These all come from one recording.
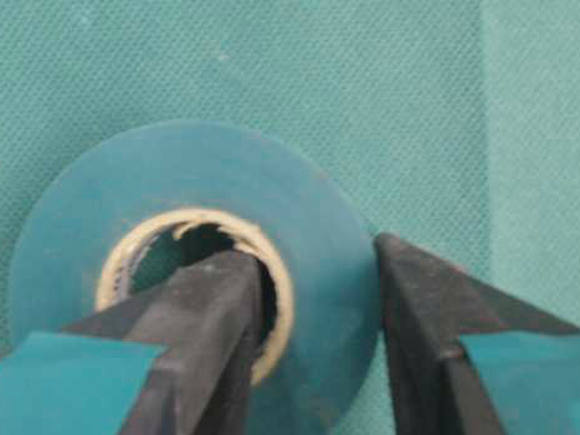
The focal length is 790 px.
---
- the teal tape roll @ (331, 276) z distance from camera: 141 mm
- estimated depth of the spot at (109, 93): 156 mm
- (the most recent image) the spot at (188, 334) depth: 98 mm
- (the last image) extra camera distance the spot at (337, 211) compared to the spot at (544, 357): 55 mm
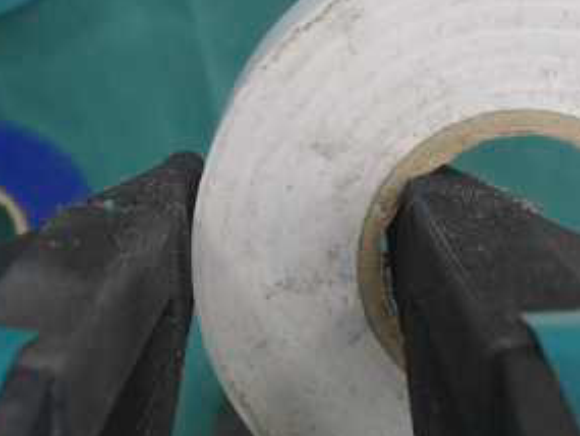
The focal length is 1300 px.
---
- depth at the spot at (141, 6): 416 mm
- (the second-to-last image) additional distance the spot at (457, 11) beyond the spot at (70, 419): 79 mm
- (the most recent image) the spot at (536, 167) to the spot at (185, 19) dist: 123 mm
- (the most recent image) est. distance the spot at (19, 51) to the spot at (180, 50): 52 mm
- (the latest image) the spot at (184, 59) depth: 418 mm
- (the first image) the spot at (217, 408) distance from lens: 116 mm
